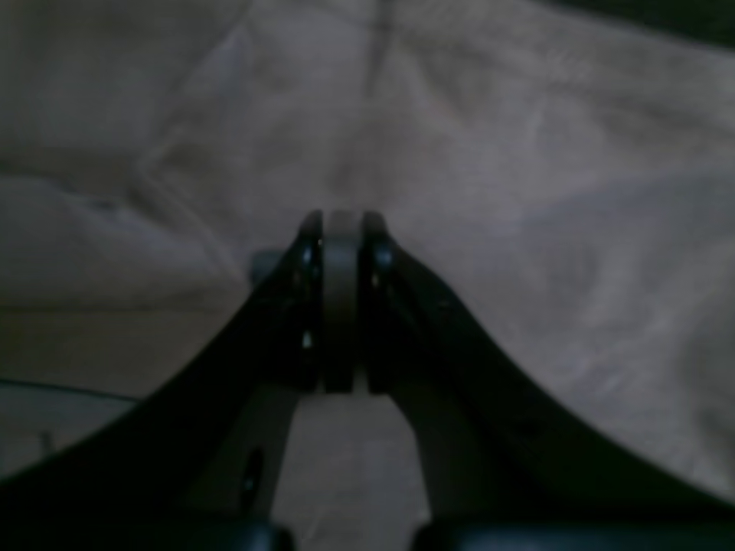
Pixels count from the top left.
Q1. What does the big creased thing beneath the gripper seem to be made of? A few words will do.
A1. Soft woven or knitted fabric

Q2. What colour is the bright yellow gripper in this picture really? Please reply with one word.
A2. Black

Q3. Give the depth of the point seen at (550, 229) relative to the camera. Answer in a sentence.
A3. Measured from the camera, the point seen at (550, 229) is 5.4 inches away.

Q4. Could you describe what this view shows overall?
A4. A dark gripper reaches in from the bottom over a dull greyish-beige piece of fabric that fills most of the view. The fabric has creases and seam-like lines, and the whole scene is dim and blurry. A dark greenish area shows at the top right corner.

